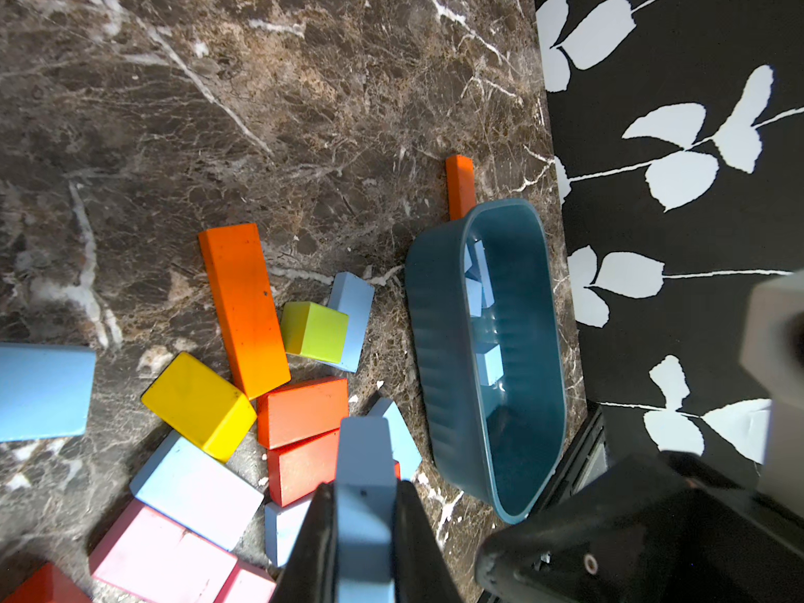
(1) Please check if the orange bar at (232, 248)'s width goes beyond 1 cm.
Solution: yes
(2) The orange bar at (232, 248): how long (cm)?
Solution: 8.7
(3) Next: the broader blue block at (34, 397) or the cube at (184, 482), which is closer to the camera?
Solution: broader blue block
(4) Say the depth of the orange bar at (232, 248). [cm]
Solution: 18.7
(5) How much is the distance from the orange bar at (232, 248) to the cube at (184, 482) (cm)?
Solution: 11.0
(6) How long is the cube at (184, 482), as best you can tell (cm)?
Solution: 6.1
